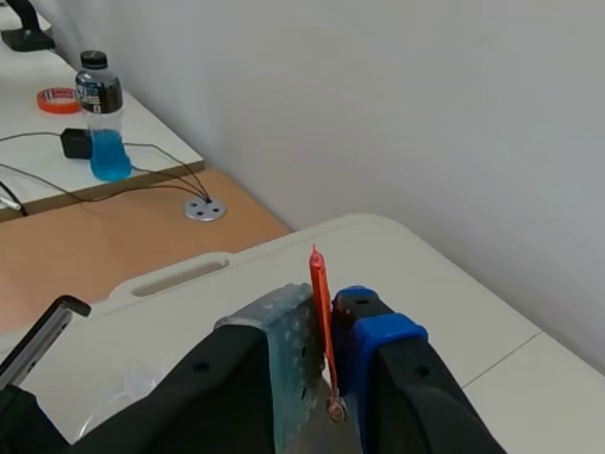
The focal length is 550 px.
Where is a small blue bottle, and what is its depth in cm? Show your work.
Location: (100, 94)
Opposite edges: (91, 51), (116, 179)
Span in pixels = sqrt((116 - 91)**2 + (179 - 51)**2) = 130 px
Actual span ~ 22.5 cm
Distance = focal length * actual span / span in pixels = 550 * 22.5 / 130 = 95.2 cm
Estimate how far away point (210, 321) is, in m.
0.525
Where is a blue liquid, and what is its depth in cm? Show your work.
Location: (109, 161)
Opposite edges: (111, 129), (111, 180)
Span in pixels = 180 - 129 = 51 px
Actual span ~ 9.1 cm
Distance = focal length * actual span / span in pixels = 550 * 9.1 / 51 = 98.1 cm
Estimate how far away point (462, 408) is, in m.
0.080
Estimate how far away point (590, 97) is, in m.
0.539
